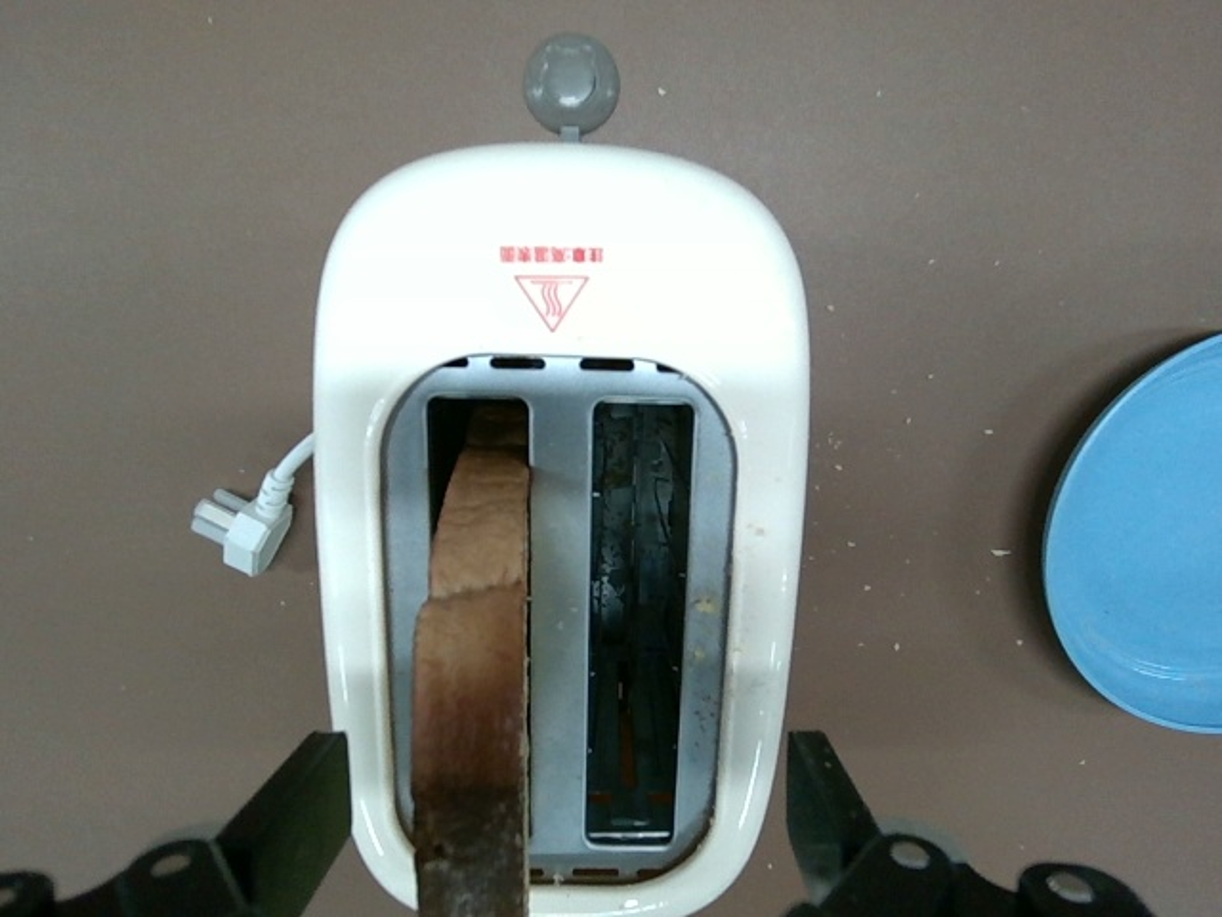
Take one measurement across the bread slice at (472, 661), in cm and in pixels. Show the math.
Actual size ≈ 1.9 cm
Edges: (416, 661), (526, 662)
Apparent size = √((526 - 416)² + (662 - 661)²) = 110 px
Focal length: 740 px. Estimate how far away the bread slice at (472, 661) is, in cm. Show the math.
Distance from the camera = focal length · actual size / apparent size = 740 · 1.9 / 110 = 12.8 cm
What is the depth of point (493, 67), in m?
0.309
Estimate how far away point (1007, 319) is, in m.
0.335
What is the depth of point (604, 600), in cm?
20.9
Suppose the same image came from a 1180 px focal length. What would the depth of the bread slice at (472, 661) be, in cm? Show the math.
Distance from the camera = focal length · actual size / apparent size = 1180 · 1.9 / 110 = 20.4 cm
